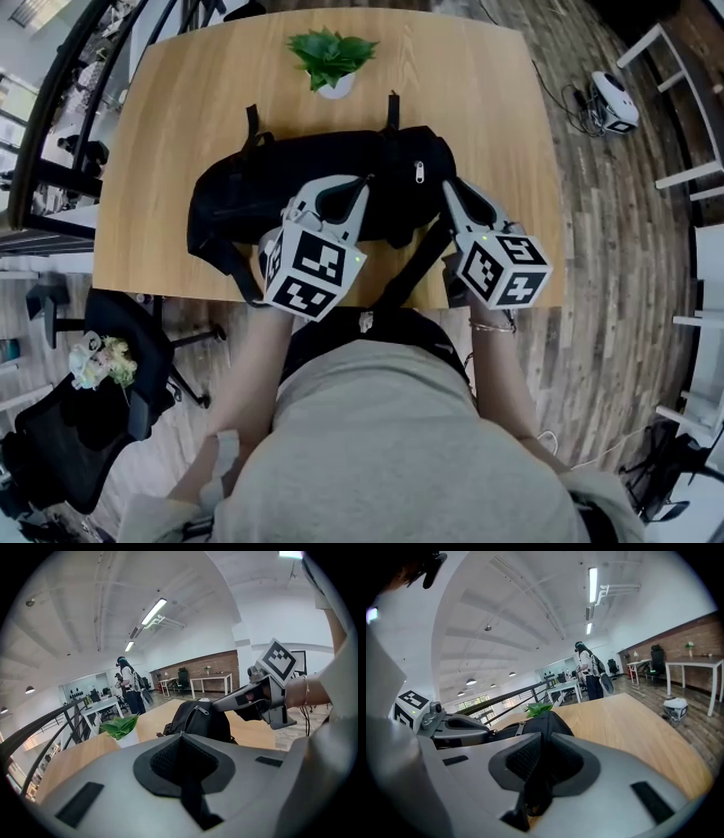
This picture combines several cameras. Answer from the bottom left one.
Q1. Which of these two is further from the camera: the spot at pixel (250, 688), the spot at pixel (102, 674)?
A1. the spot at pixel (102, 674)

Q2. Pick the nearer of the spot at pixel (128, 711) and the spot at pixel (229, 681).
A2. the spot at pixel (229, 681)

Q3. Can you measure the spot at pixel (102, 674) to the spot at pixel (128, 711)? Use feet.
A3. approx. 12.6 ft

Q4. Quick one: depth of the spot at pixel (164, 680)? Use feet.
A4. approx. 12.0 ft

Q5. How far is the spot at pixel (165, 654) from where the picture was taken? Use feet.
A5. approx. 13.4 ft

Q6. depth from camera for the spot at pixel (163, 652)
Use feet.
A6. approx. 13.5 ft

